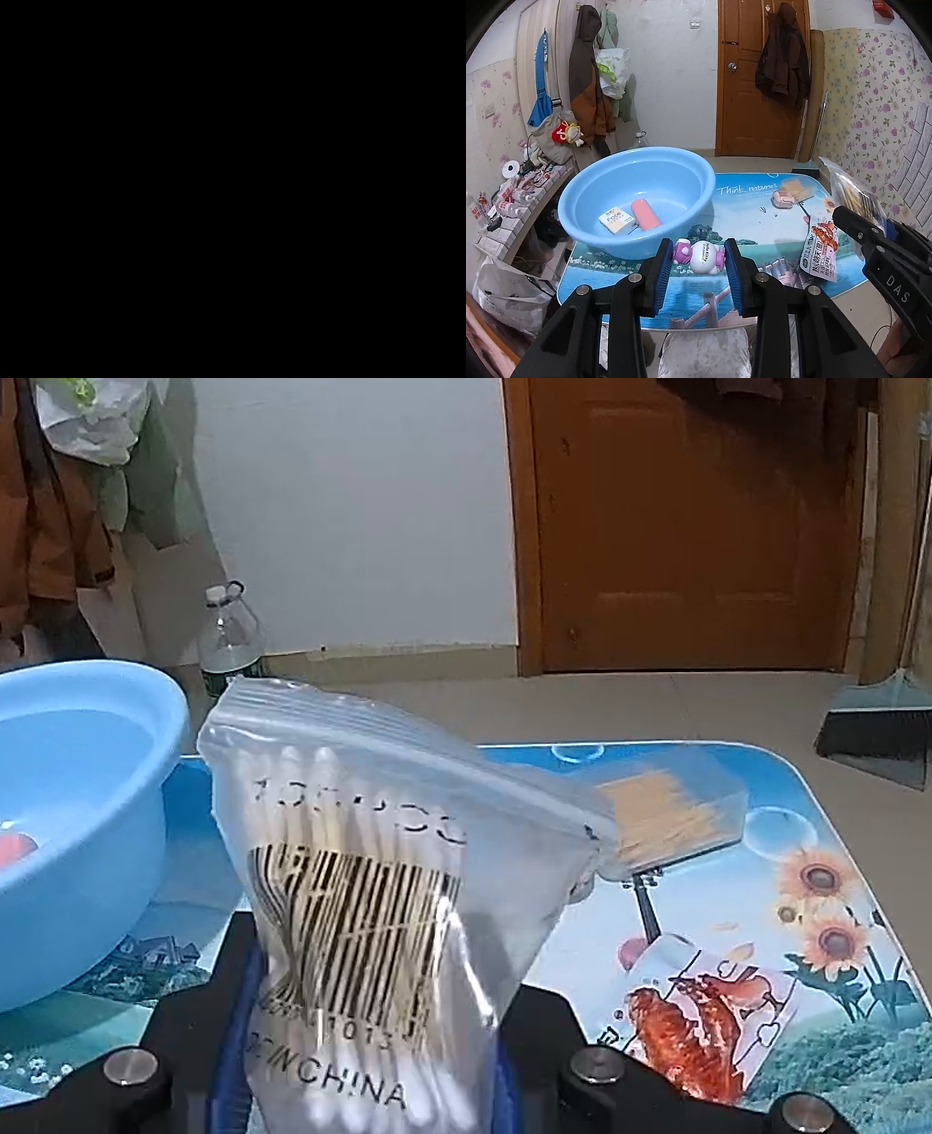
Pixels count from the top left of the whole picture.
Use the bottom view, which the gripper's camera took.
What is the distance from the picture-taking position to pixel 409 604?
1.718 meters

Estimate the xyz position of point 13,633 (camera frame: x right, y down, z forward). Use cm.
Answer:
(-77.3, -21.4, 102.9)

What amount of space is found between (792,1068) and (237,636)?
5.387 feet

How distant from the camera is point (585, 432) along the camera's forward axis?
1.471 meters

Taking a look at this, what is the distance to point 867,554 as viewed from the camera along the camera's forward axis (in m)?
1.542

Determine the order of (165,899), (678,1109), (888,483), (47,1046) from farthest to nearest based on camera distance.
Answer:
(888,483)
(165,899)
(47,1046)
(678,1109)

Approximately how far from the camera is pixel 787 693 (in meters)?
1.663

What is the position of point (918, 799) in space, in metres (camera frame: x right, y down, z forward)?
(0.954, 0.093, 1.262)

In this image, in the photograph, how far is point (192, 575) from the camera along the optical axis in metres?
1.670

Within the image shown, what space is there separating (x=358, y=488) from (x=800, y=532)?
42.79 inches

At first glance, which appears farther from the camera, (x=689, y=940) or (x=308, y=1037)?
(x=689, y=940)

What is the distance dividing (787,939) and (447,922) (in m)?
0.260

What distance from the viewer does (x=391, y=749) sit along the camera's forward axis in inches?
4.63

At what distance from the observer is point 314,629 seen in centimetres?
175.5

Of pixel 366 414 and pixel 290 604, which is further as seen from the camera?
pixel 290 604

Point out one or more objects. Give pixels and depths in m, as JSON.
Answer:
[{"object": "cotton-swab bag", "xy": [373, 949], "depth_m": 0.103}]

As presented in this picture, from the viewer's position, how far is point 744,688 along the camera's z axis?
1.690 meters

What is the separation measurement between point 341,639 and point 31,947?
1.585 meters
